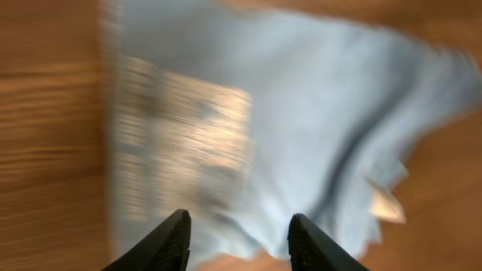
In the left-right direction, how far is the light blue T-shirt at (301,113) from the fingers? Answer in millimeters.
49 millimetres to the right, approximately.
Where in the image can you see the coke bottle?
I don't see the coke bottle anywhere in the frame.
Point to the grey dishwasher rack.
This photo doesn't show any grey dishwasher rack.
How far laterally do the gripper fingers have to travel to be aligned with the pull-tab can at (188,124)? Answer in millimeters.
I can't see the pull-tab can here.
